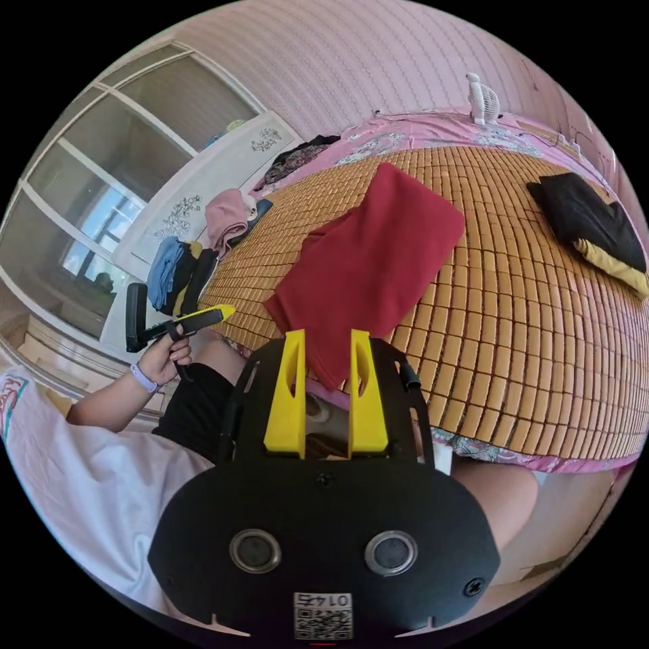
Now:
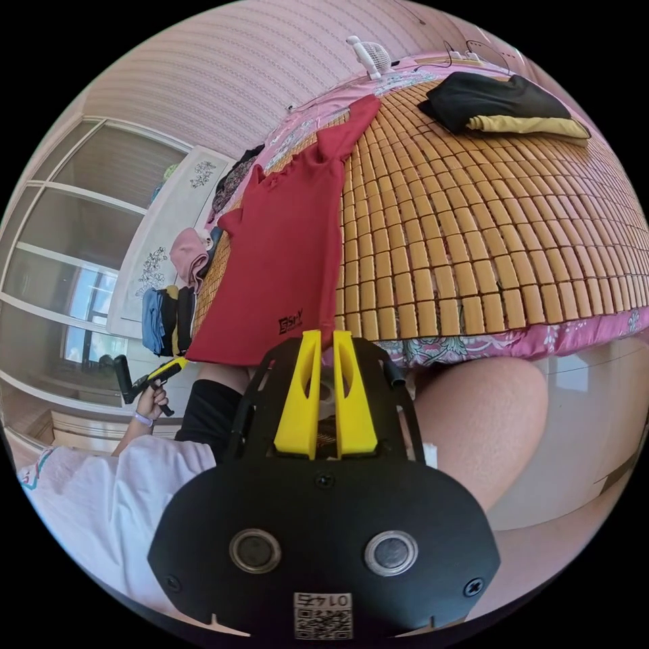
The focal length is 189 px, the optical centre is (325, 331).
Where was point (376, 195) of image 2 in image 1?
[478, 268]
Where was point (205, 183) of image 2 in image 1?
[265, 150]
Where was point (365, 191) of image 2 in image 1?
[467, 257]
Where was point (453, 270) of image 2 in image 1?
[522, 389]
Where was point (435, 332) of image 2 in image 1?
[487, 439]
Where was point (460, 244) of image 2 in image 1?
[535, 367]
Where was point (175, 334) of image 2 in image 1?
[182, 295]
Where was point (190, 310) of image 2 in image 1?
[206, 274]
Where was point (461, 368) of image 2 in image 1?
[488, 465]
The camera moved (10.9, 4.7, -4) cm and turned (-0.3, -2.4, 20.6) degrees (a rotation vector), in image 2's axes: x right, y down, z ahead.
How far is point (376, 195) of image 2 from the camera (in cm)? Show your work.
Match in image 1: (478, 268)
Lens distortion: too large to triangulate
Estimated depth: about 25.4 cm
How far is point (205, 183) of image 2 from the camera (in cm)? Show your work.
Match in image 1: (265, 150)
Lens distortion: too large to triangulate
Estimated depth: about 114.5 cm
